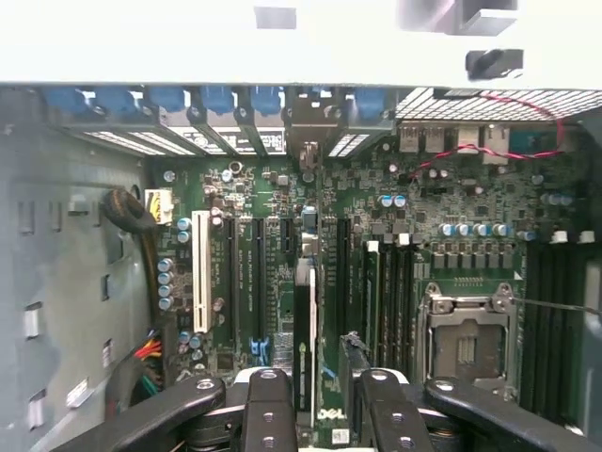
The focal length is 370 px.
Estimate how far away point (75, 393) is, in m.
0.183
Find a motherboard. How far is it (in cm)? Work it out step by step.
Location: (391, 244)
Opposite edges: (164, 314), (527, 263)
Apparent size = sqrt((527 - 164)^2 + (314 - 263)^2) = 367 px
Actual size ≈ 27.5 cm
Depth = focal length * actual size / apparent size = 370 * 27.5 / 367 = 27.7 cm
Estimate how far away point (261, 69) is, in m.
0.116
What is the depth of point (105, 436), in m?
0.077
